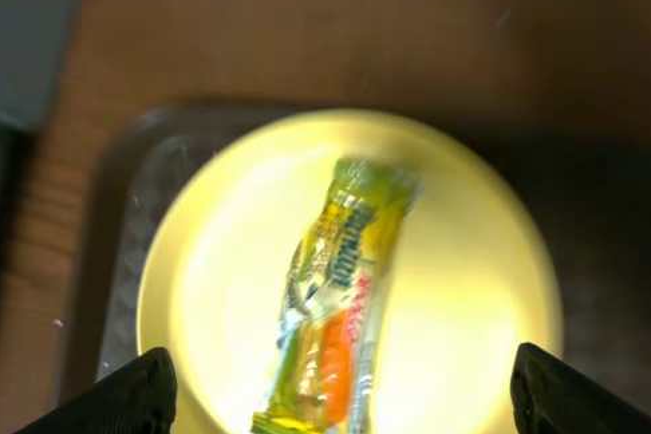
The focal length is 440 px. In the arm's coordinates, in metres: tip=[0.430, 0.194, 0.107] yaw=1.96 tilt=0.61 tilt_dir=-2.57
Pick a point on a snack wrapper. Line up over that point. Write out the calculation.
Snack wrapper: pixel (310, 417)
Going straight down, the gripper lands at: (366, 338)
Gap right in the image ~ -0.025 m
Gap up in the image ~ -0.035 m
Image right, in the arm's axes = (cos(yaw), sin(yaw)) = (cos(1.96), sin(1.96)) = (-0.379, 0.925)
Image up, in the arm's axes = (-sin(yaw), cos(yaw)) = (-0.925, -0.379)
Move = gap right * image right + gap up * image up = -0.025 * (-0.379, 0.925) + (-0.035) * (-0.925, -0.379) = (0.042, -0.010) m
New position = tip + move = (0.430, 0.194) + (0.042, -0.010) = (0.472, 0.184) m
Distance to move = sqrt(0.042**2 + (-0.010)**2) = 0.043 m
Lined up before the move (within 0.02 m)? 0.043 >= 0.02, so no
